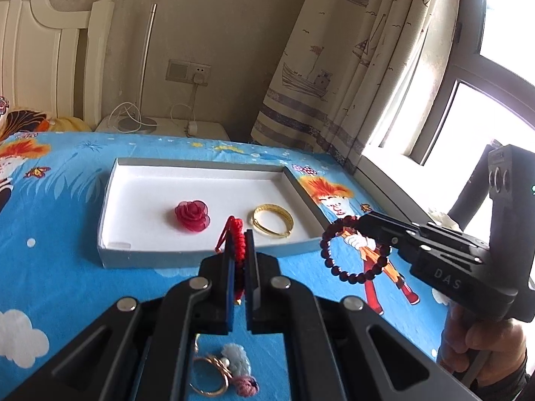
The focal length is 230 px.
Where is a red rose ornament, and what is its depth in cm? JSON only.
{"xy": [192, 215], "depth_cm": 27.5}
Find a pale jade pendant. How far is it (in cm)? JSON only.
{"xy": [239, 361], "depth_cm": 15.6}
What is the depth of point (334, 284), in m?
0.265
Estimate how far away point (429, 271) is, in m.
0.090
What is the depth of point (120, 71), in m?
0.766
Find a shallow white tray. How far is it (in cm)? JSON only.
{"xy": [135, 193], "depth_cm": 30.6}
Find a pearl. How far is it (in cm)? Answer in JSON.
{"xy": [211, 376], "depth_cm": 14.7}
